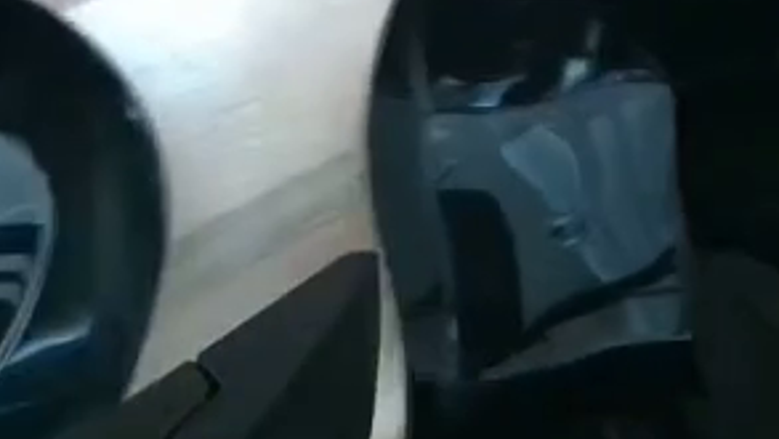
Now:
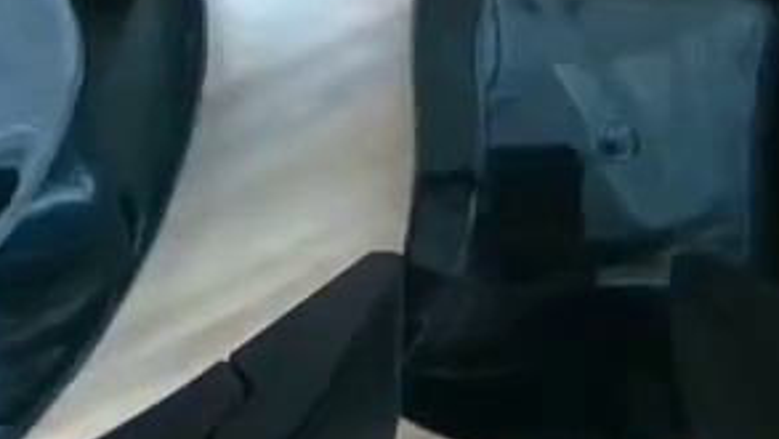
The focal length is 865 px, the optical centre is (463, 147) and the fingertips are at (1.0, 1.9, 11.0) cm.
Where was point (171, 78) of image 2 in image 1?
[138, 226]
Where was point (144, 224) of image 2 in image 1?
[126, 360]
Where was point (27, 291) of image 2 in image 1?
out of view
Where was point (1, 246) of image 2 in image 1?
out of view
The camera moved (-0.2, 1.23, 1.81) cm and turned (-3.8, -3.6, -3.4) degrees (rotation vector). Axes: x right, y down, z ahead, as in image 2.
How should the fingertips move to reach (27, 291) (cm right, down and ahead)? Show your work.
Match in image 1: out of view, so can't triangulate
Depth ≈ 12.0 cm
Right of the camera = (x - centre x) * depth / focal length = (27 - 463) * 12.0 / 865 = -6.0 cm
Down from the camera = (y - centre y) * depth / focal length = (291 - 147) * 12.0 / 865 = 2.0 cm
Offset = (right, down, depth) - fingertips = (-6.0, 2.0, 12.0) - (1.0, 1.9, 11.0) = (-7.0, 0.1, 1.0) cm
Is that point where the fingertips would close? no
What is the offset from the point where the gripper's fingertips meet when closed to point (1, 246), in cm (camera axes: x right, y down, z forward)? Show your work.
Match in image 1: out of view, so can't triangulate
Depth ≈ 12.5 cm
Right of the camera = (x - centre x) * depth / focal length = (1 - 463) * 12.5 / 865 = -6.7 cm
Down from the camera = (y - centre y) * depth / focal length = (246 - 147) * 12.5 / 865 = 1.4 cm
Offset = (right, down, depth) - fingertips = (-6.7, 1.4, 12.5) - (1.0, 1.9, 11.0) = (-7.7, -0.5, 1.5) cm
Is that point where the fingertips would close? no
